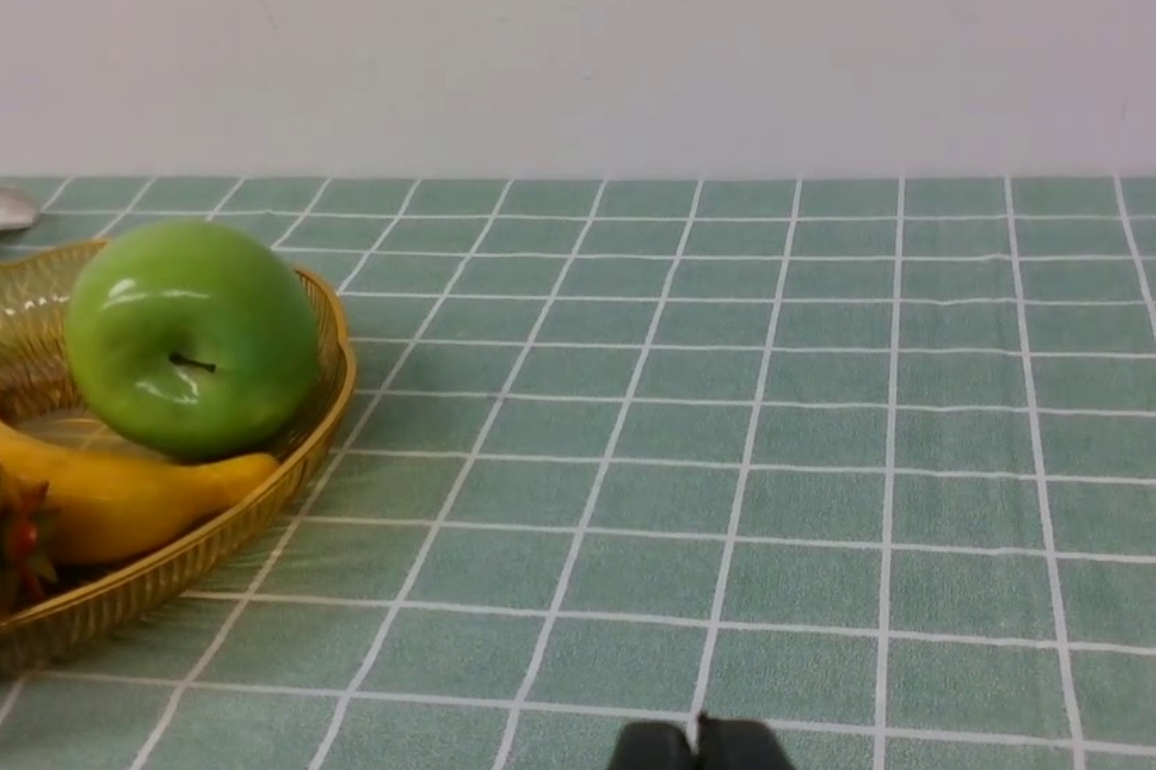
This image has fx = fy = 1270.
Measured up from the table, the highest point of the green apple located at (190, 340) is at 7.4 centimeters.
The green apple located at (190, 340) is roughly 8.1 centimeters across.
